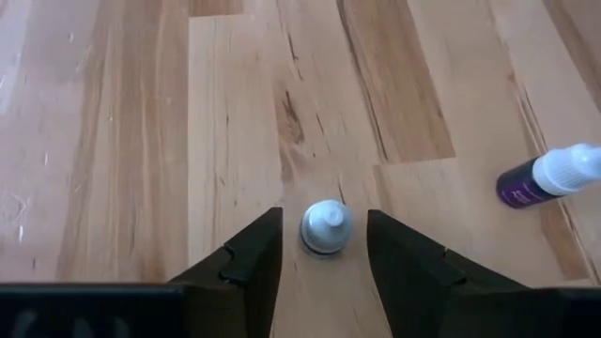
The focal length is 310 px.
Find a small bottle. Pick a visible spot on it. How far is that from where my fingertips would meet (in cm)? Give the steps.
Where the fingertips would meet: at (331, 225), depth ≈ 11.0 cm
Small bottle: at (554, 175), depth ≈ 11.8 cm
Forward = object depth - fingertip depth = 11.8 - 11.0 = 0.8 cm
Right of the fingertips ≈ 8.8 cm
Down from the fingertips ≈ -1.8 cm
Distance = √(forward² + right² + down²) = √(0.8² + 8.8² + (-1.8)²) = 9.0 cm
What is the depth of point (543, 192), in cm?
12.5
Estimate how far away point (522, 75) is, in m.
0.17
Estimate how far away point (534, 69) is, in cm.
17.4
